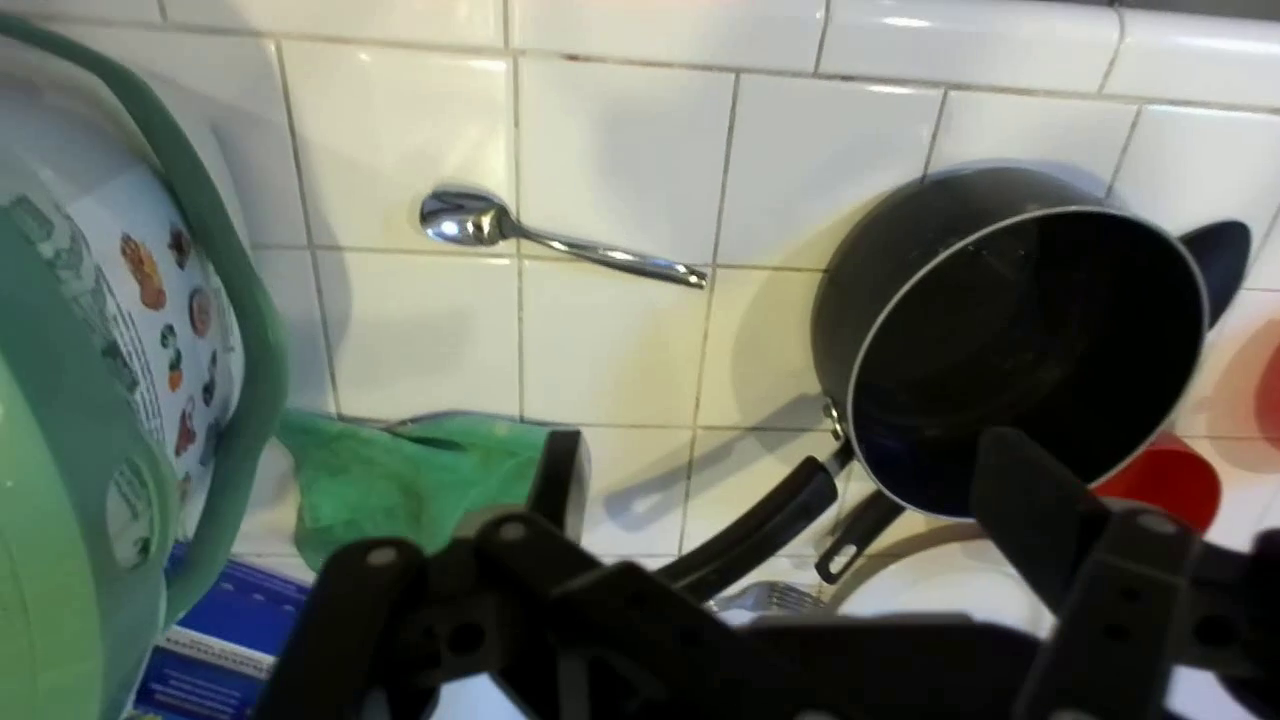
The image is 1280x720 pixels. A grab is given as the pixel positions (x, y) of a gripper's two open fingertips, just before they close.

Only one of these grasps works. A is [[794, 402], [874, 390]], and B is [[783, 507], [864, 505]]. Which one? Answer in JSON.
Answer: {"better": "A", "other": "too_narrow"}

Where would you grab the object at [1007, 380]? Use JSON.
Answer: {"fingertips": [[787, 387], [878, 372]]}

